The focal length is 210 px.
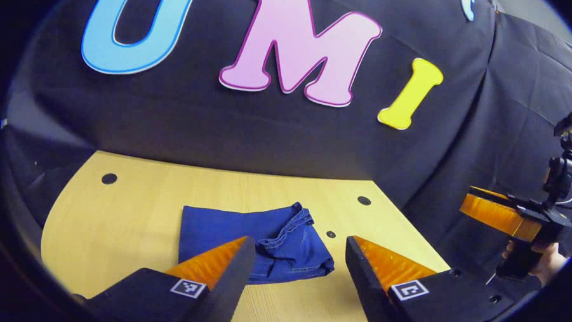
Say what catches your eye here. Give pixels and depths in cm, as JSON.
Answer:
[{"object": "jeans", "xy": [258, 233], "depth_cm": 44.4}]

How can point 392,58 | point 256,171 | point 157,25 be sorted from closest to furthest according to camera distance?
1. point 157,25
2. point 392,58
3. point 256,171

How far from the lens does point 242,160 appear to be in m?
0.577

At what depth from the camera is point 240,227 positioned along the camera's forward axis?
44.8 centimetres

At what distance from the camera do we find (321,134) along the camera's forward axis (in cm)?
55.7

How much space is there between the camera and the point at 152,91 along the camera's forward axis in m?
0.395

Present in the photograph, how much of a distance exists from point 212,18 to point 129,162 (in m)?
0.537

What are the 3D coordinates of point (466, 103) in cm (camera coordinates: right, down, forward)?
(70.4, -24.5, 53.1)

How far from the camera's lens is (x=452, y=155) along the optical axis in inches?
25.08

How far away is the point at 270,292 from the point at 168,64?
1.916 ft

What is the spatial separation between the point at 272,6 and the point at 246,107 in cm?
28.1

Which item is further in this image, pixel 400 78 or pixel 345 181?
pixel 345 181

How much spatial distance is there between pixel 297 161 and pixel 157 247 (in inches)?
18.29

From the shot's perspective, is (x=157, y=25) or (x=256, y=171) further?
(x=256, y=171)

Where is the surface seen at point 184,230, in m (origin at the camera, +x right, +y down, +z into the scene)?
(-0.228, 0.176, 0.389)

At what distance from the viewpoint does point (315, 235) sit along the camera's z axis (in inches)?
18.47

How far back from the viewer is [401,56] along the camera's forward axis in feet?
1.372

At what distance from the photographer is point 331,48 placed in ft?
1.284
